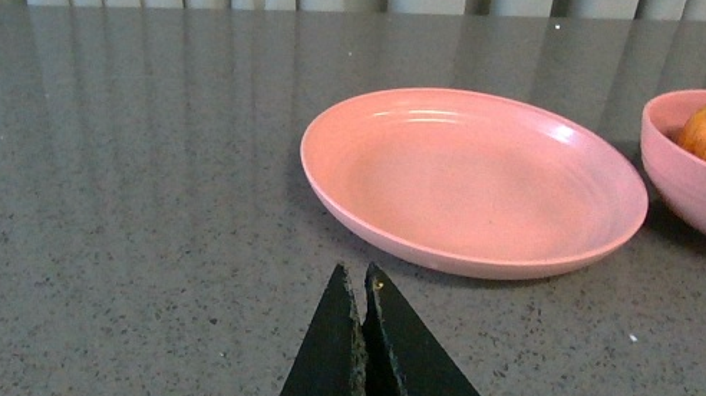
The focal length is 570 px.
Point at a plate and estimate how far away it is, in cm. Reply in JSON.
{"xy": [468, 184], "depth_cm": 35.3}
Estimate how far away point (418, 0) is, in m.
0.713
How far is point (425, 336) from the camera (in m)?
0.079
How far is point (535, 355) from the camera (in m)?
0.241
